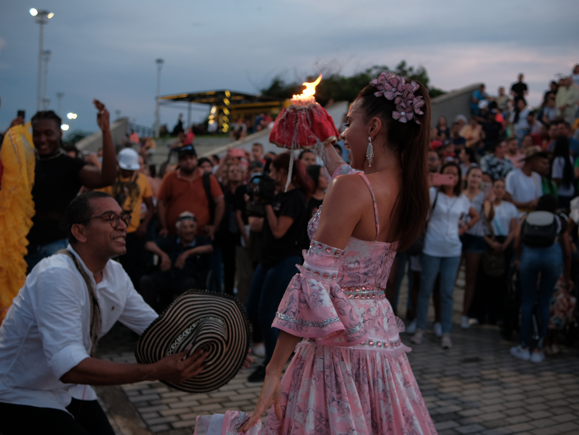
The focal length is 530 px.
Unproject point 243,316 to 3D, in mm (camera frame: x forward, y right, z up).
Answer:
(2683, -233, -503)

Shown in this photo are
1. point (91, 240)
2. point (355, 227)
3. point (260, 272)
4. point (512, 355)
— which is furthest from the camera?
point (512, 355)

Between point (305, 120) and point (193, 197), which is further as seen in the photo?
point (193, 197)

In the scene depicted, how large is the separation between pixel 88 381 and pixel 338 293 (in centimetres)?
120

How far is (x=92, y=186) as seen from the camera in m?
4.18

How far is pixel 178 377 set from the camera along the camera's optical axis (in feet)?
7.86

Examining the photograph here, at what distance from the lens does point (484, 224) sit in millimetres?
7130

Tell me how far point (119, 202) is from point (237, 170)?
1772mm

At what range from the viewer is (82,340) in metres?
2.57

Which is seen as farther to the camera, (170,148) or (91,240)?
(170,148)

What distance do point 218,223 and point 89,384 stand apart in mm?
4367

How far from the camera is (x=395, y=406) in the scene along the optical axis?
1.97 m

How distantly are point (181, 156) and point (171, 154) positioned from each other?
7.80 metres

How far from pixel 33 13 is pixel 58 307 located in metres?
16.3

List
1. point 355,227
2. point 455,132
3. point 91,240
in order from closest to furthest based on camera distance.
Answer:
point 355,227
point 91,240
point 455,132

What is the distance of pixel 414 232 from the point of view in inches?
82.9

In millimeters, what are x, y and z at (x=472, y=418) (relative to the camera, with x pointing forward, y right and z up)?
(4192, 1438, -1581)

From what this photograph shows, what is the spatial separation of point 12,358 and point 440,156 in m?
11.1

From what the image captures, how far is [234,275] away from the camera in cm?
819

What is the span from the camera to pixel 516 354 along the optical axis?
5981mm

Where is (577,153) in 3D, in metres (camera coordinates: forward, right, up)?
(9.84, 5.31, 1.19)

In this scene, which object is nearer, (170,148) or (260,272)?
(260,272)

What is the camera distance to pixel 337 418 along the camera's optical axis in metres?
1.90
